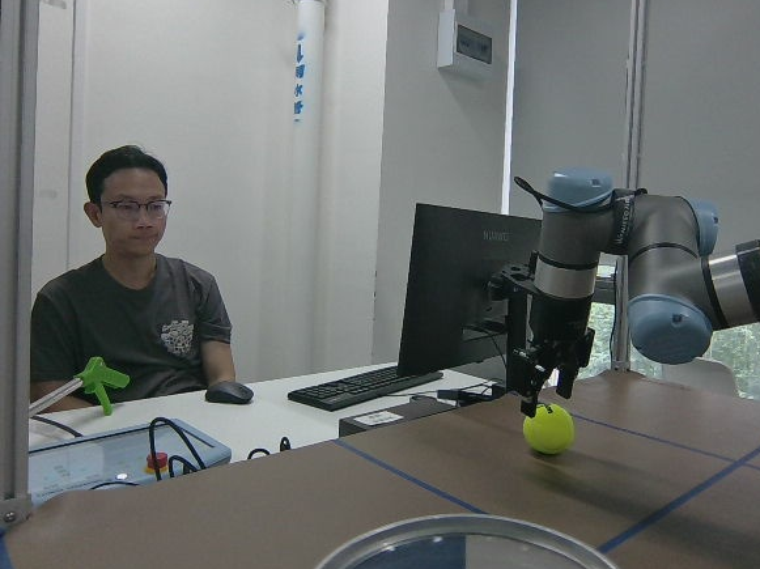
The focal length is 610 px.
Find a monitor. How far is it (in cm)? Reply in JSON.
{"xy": [454, 326], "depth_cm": 120.3}
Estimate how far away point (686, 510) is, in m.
0.68
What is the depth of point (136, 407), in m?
1.28
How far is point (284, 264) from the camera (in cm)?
279.6
